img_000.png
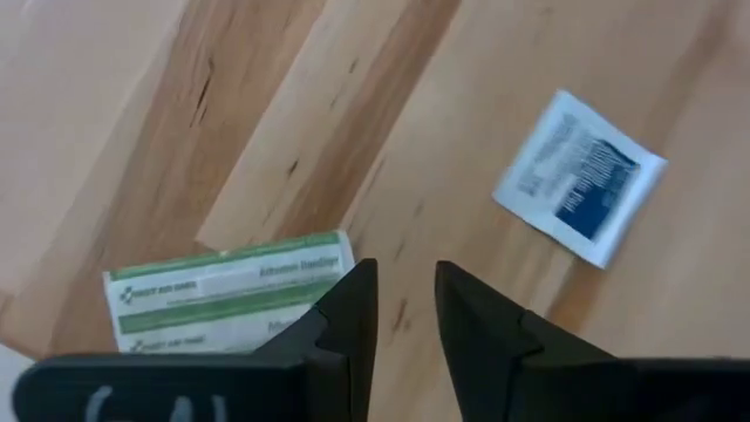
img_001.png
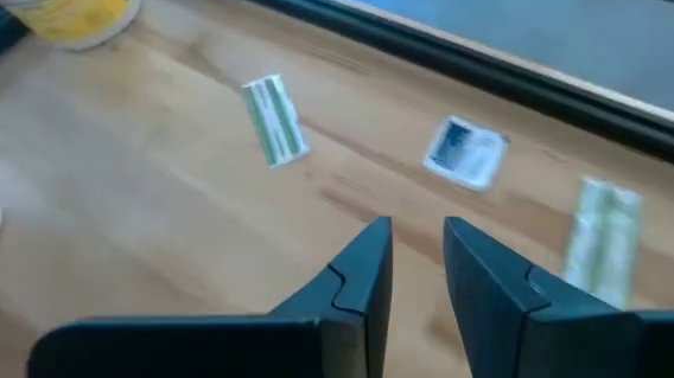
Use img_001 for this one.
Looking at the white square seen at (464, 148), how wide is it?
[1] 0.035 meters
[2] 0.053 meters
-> 2
